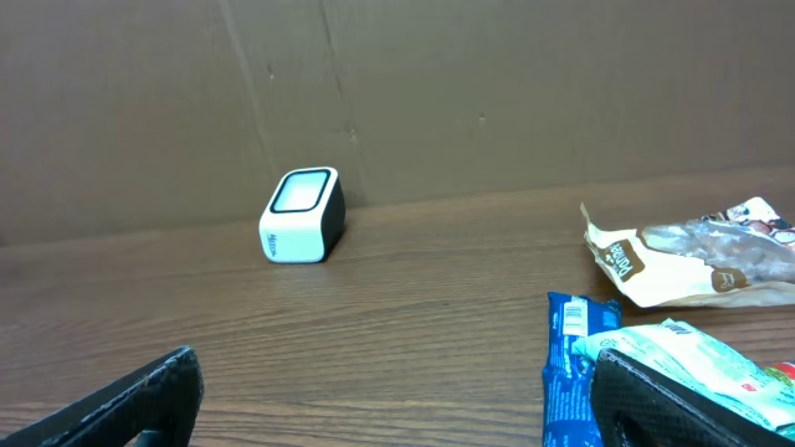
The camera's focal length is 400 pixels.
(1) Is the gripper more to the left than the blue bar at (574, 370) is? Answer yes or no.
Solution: Yes
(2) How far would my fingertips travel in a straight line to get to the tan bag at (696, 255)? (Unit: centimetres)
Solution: 36.6 cm
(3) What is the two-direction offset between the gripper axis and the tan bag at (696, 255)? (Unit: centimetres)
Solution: Right by 26.2 cm, down by 10.0 cm
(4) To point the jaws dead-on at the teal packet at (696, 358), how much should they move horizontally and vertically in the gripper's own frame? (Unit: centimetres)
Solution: Right by 18.4 cm, down by 10.6 cm
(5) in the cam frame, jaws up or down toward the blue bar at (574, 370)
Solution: Down
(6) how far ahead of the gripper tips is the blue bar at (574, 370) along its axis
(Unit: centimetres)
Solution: 13.4 cm
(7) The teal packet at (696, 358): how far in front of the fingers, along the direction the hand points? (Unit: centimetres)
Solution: 11.7 cm
